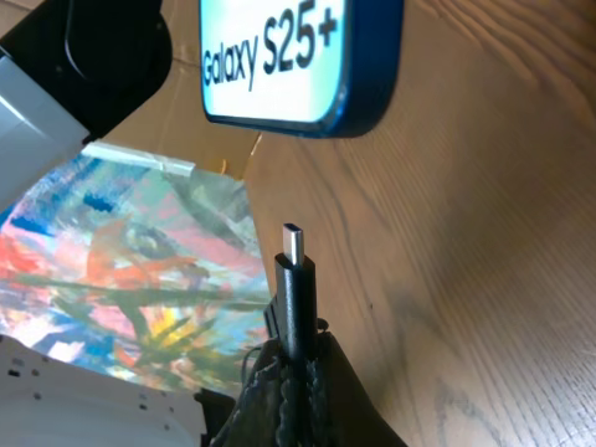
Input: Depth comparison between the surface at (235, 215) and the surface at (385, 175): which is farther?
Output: the surface at (235, 215)
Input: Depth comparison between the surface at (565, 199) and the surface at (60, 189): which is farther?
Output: the surface at (60, 189)
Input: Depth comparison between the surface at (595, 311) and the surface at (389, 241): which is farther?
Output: the surface at (389, 241)
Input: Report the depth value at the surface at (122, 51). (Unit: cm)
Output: 17.5 centimeters
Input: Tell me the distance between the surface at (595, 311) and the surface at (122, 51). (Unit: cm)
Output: 29.9 centimeters
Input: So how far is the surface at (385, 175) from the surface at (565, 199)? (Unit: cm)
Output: 19.5 centimeters
